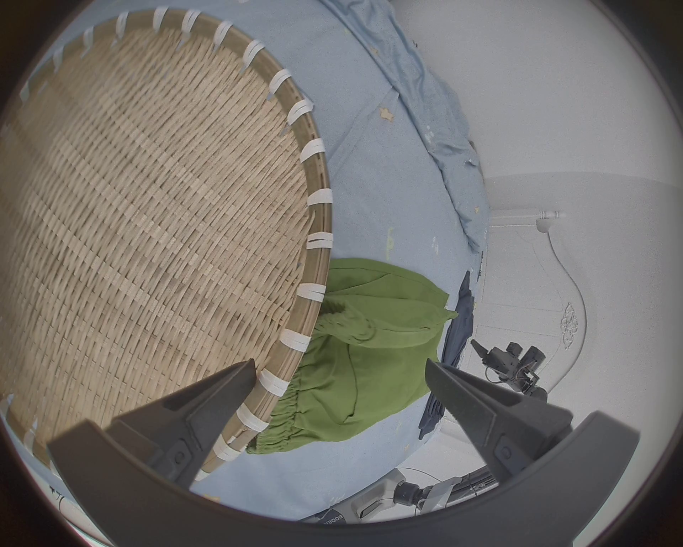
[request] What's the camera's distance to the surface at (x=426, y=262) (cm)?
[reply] 38.1 cm
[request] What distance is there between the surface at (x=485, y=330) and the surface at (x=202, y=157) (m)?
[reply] 1.207 m
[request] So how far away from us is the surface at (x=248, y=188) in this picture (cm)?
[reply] 13.0 cm
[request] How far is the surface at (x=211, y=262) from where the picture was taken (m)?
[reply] 0.116 m
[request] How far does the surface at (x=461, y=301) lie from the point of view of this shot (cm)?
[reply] 60.7 cm
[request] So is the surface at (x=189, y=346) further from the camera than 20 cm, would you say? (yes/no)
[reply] No
